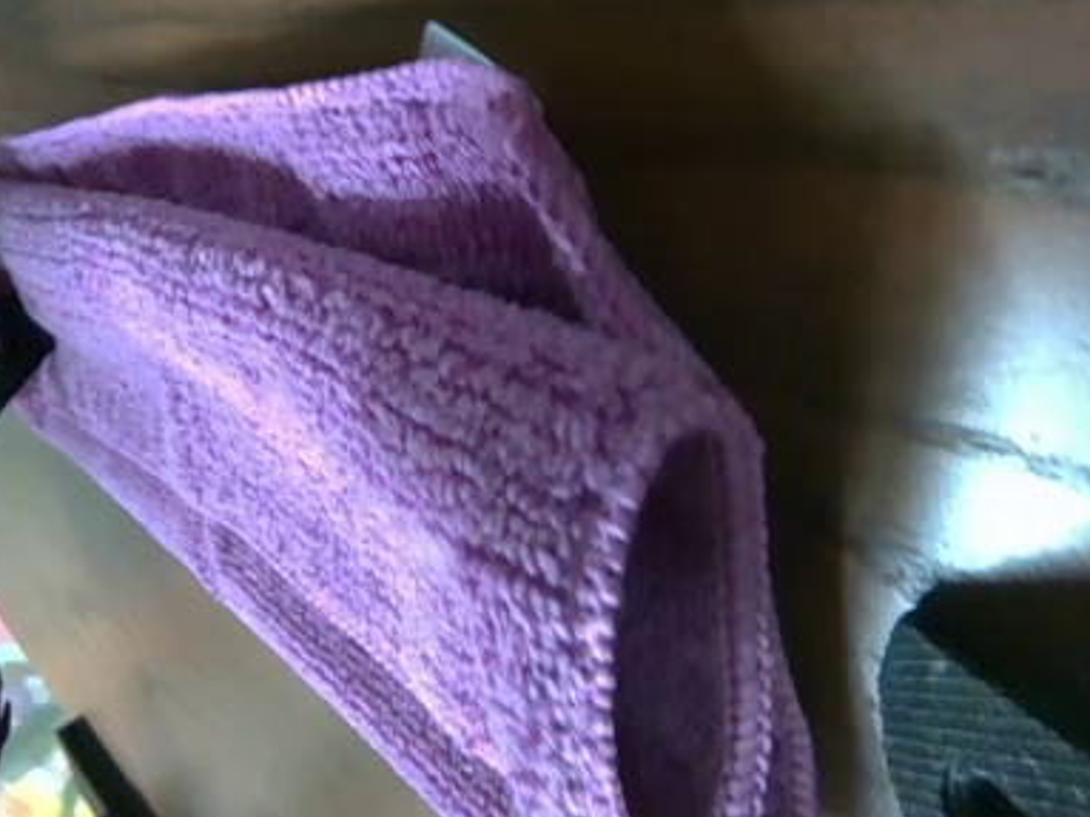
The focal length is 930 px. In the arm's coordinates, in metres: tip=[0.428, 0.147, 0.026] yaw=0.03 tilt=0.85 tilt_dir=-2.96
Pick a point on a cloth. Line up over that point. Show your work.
Cloth: at (371, 382)
Spot straight below the gripper: (466, 657)
Gap right in the picture ≈ -0.022 m
Gap up in the picture ≈ 0.022 m
Picture right, in the arm's axes = (cos(yaw), sin(yaw)) = (cos(0.03), sin(0.03)) = (1.000, 0.030)
Picture up, in the arm's axes = (-sin(yaw), cos(yaw)) = (-0.030, 1.000)
Move = gap right · picture right + gap up · picture up = -0.022 · (1.000, 0.030) + 0.022 · (-0.030, 1.000) = (-0.023, 0.021) m
New position = tip + move = (0.428, 0.147) + (-0.023, 0.021) = (0.405, 0.168) m
Length of the move = √((-0.023)² + 0.021²) = 0.031 m
Lined up before moving (within 0.02 m)? 0.031 ≥ 0.02, so no
